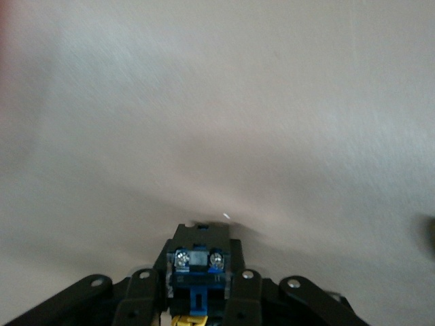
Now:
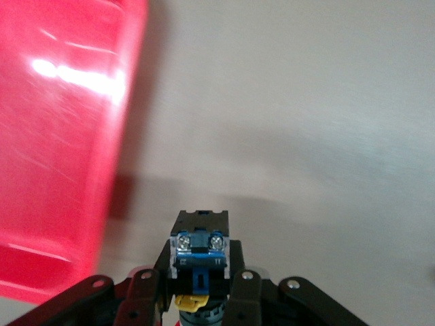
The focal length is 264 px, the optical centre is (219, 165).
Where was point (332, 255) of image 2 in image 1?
[278, 183]
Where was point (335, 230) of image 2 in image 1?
[285, 145]
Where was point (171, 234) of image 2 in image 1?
moved
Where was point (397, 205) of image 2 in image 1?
[384, 115]
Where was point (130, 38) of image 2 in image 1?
out of view
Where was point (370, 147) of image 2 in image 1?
[350, 13]
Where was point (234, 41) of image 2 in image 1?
out of view
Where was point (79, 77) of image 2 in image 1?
out of view
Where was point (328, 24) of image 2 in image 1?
out of view
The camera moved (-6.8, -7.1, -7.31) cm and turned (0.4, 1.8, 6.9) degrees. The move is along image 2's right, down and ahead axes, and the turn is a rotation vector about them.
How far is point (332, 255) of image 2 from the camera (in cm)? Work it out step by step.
Match in image 1: (278, 183)
Lens distortion: small
With the camera's turn undone = (278, 183) rotated by (-0.4, -1.8, -6.9) degrees = (271, 178)
Disparity in y = 178 − 255 = -77 px
Pixels from centre = 178 − 165 = 13 px
Depth = (focal length × move down − pixels from centre × move ahead) ÷ disparity = (264 × (-7.1) − 13 × (-7.31)) ÷ (-77) = (-1874.4 − (-95.03)) ÷ (-77) = -1779.37 ÷ (-77) = 23.1 cm
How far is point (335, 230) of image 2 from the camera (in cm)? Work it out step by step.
Match in image 1: (285, 145)
Lens distortion: small
With the camera's turn undone = (285, 145) rotated by (-0.4, -1.8, -6.9) degrees = (273, 140)
Disparity in y = 140 − 230 = -90 px
Pixels from centre = 140 − 165 = -25 px
Depth = (focal length × move down − pixels from centre × move ahead) ÷ disparity = (264 × (-7.1) − (-25) × (-7.31)) ÷ (-90) = (-1874.4 − 182.75) ÷ (-90) = -2057.15 ÷ (-90) = 22.9 cm
